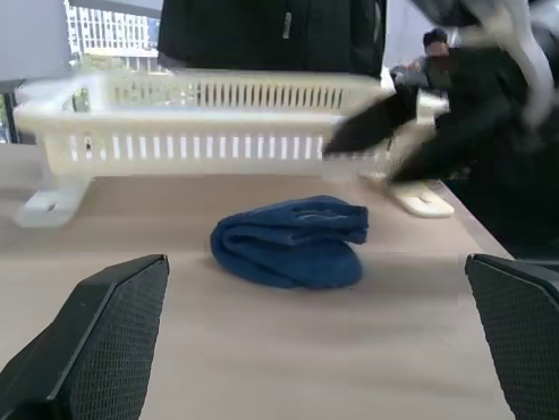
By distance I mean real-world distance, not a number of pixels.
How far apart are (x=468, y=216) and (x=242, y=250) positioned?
0.230 metres

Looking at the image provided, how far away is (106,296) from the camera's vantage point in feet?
0.231

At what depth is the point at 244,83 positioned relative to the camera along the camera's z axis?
0.532m

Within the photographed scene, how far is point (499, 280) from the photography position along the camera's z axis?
0.085 metres

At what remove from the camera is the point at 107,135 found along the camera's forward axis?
1.020 ft

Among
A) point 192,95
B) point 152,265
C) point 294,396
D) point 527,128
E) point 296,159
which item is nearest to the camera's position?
point 152,265

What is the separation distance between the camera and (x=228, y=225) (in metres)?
0.304

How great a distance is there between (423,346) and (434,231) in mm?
172

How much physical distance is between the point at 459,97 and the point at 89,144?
0.241m

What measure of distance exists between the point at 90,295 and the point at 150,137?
0.860ft

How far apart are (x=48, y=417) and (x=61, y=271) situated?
0.239m

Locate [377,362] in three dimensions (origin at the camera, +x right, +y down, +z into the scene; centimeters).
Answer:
(4.5, 7.1, 20.4)

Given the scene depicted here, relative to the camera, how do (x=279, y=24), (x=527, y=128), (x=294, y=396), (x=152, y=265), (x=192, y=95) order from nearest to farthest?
(x=152, y=265) → (x=294, y=396) → (x=527, y=128) → (x=192, y=95) → (x=279, y=24)

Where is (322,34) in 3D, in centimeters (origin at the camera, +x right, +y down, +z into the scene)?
(8.4, -34.4, 89.4)

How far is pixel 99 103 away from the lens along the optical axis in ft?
1.544

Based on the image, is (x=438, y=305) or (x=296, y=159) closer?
(x=438, y=305)

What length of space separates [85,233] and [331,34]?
2.359 feet

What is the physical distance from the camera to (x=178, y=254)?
11.79 inches

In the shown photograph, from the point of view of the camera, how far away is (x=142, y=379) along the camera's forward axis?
8.1 cm

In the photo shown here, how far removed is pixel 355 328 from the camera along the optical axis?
0.229 metres

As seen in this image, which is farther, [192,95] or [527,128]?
[192,95]

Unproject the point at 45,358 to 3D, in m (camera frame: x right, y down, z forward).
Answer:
(-0.032, 0.020, 0.060)

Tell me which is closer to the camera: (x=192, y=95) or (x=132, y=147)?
(x=132, y=147)
